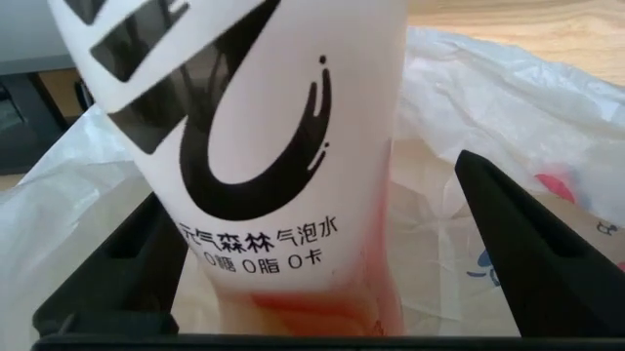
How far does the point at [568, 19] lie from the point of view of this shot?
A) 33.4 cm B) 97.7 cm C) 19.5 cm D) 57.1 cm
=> A)
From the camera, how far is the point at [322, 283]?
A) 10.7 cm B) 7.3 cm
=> B)
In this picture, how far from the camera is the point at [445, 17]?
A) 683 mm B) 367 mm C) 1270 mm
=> B)
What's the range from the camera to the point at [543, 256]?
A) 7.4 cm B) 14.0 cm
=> A)
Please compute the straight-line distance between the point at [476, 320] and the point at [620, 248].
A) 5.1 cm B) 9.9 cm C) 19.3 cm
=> B)
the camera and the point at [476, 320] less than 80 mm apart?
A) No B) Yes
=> A)
